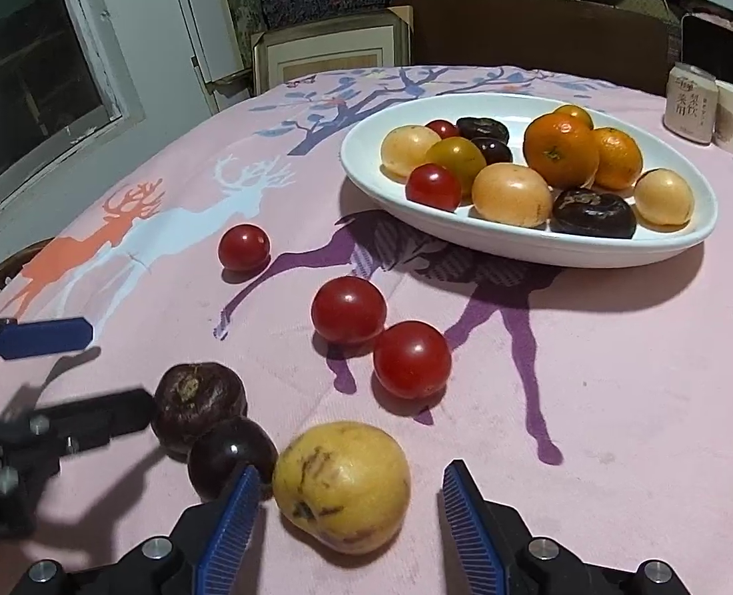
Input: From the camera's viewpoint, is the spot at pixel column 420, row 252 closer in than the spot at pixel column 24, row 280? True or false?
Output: True
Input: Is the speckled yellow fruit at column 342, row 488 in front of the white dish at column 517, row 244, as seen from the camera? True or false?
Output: True
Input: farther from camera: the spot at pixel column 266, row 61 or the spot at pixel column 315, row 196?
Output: spot at pixel column 266, row 61
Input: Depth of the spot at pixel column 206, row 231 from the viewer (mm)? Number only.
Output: 285
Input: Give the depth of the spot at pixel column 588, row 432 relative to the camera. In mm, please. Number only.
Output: 131
